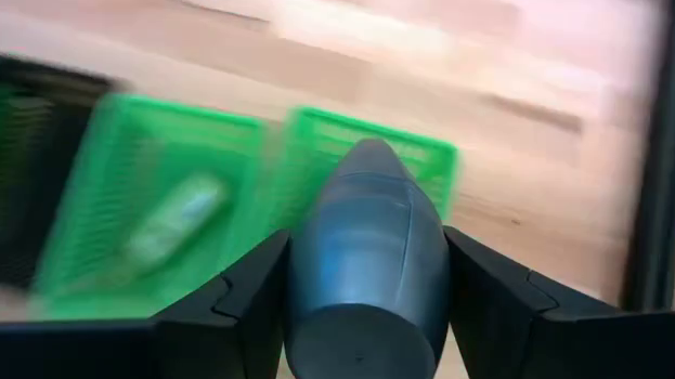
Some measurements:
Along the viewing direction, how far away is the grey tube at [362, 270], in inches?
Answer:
approximately 2.9 inches
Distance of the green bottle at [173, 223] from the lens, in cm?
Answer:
approximately 24.9 centimetres
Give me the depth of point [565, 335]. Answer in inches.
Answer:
approximately 2.1 inches
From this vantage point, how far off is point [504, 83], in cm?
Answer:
approximately 29.2 centimetres
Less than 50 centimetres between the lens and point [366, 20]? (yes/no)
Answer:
yes
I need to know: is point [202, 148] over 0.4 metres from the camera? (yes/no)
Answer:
no
